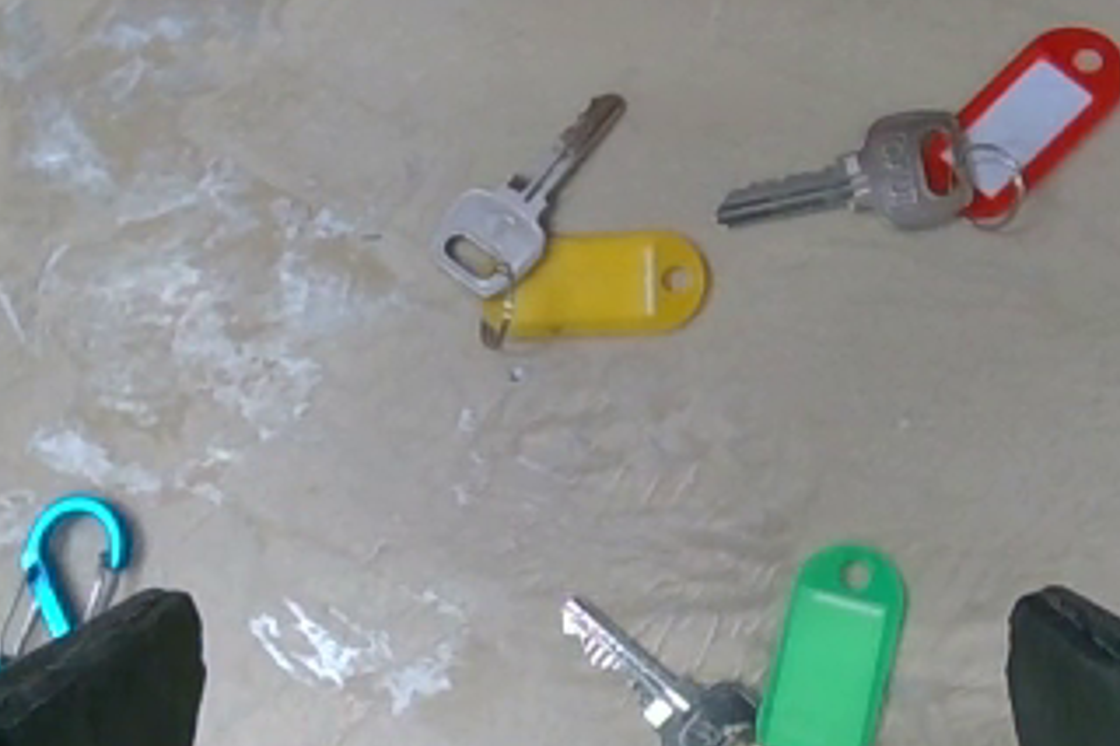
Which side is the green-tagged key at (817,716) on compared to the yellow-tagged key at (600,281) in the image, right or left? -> right
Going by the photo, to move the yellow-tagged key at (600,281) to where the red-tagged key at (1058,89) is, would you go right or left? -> right
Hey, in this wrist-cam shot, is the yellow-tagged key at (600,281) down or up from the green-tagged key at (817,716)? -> up
